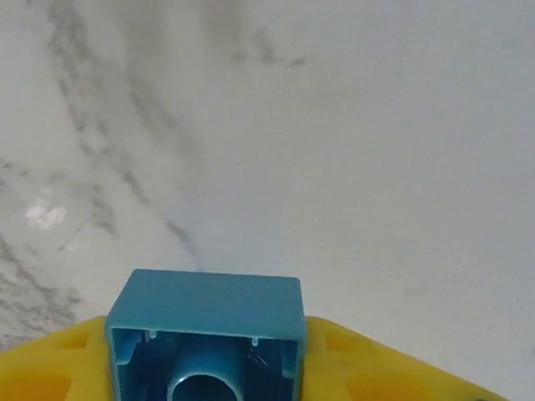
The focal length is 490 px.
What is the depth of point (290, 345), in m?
0.08
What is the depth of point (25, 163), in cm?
11.3
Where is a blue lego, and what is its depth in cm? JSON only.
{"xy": [207, 347], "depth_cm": 8.0}
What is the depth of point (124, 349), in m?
0.08
